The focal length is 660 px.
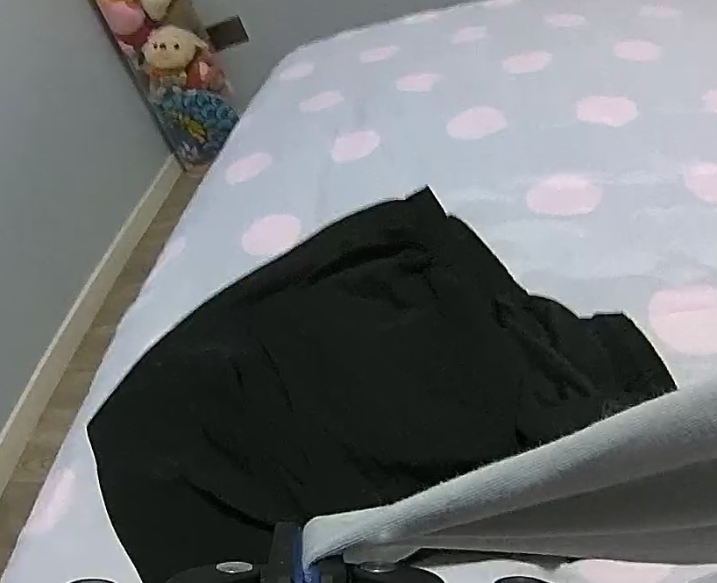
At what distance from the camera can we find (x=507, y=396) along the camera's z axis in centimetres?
37.6

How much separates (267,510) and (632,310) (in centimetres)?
28.9

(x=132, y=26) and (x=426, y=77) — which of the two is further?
(x=132, y=26)

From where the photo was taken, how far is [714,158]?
22.07 inches

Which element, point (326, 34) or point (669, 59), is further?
point (326, 34)

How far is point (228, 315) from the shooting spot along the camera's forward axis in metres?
0.565

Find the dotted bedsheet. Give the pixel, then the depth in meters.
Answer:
(656,165), 0.576 meters

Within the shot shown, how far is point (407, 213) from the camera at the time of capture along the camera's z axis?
0.556 m

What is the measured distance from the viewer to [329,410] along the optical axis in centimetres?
43.6

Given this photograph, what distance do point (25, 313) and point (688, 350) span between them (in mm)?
1360

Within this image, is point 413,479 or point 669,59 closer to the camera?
point 413,479

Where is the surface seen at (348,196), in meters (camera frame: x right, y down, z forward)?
(-0.010, -0.098, 0.685)

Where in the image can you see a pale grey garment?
(699, 463)

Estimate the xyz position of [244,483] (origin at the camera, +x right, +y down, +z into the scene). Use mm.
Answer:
(-76, 127, 425)

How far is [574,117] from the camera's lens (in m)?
0.681

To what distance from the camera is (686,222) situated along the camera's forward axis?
0.504 m

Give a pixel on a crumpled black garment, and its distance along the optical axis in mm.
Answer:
[358,375], 446 mm

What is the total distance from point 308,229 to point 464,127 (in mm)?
218

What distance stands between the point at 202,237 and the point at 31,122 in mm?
997

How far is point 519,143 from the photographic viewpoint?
0.668 m
